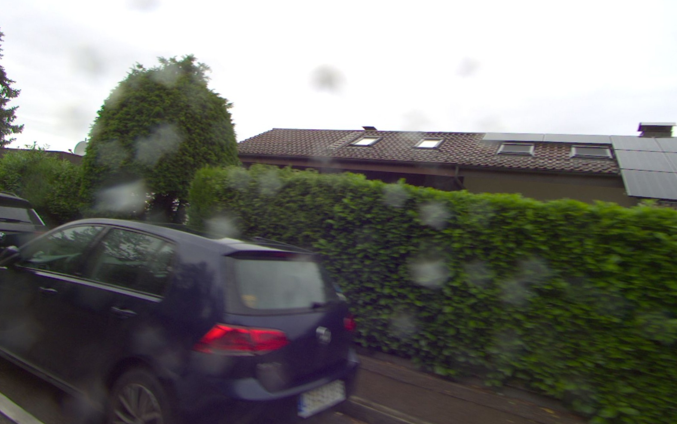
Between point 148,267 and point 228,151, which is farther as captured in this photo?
point 228,151

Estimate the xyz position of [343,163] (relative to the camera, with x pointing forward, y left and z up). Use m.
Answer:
(14.19, -0.15, 1.53)

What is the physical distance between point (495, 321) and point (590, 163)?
906 centimetres

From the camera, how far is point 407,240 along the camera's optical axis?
5090mm

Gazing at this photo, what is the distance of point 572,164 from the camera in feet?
38.1

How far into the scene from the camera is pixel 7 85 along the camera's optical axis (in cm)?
1870

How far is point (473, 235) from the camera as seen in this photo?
15.3 feet

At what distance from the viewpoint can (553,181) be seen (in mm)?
11592

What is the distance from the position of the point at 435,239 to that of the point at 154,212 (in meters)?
6.65

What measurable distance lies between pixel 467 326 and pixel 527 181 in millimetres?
9179

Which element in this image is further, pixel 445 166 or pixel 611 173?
pixel 445 166

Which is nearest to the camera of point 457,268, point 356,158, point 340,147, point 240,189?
point 457,268

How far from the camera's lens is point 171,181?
8166mm

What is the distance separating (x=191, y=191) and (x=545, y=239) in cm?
624

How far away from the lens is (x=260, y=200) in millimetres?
6283

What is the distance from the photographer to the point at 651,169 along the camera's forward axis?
10.8 m

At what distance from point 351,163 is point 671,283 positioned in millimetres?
10746

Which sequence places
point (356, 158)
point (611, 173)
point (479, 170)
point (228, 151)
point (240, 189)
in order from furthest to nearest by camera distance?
point (356, 158)
point (479, 170)
point (611, 173)
point (228, 151)
point (240, 189)

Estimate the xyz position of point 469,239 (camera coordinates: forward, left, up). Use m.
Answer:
(4.66, -1.42, -0.29)

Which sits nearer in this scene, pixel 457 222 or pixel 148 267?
pixel 148 267

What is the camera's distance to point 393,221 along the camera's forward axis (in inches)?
204

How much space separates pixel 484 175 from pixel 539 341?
8626 mm

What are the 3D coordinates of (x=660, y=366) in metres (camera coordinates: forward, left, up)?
(3.86, -2.89, -1.34)
